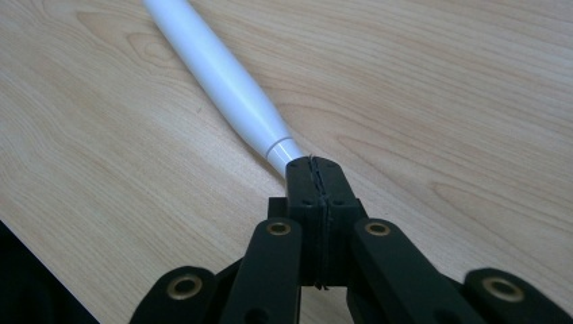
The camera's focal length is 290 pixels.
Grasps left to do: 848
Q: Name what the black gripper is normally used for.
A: Grasping and holding objects
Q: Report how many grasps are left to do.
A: 848 grasps
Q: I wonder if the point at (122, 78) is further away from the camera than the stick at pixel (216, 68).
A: yes
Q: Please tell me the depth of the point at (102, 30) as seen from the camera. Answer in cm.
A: about 21.1 cm
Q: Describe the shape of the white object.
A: It is long, smooth and rounded, narrowing towards the end near the gripper.
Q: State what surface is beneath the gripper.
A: A light wood-grain tabletop is beneath the gripper.
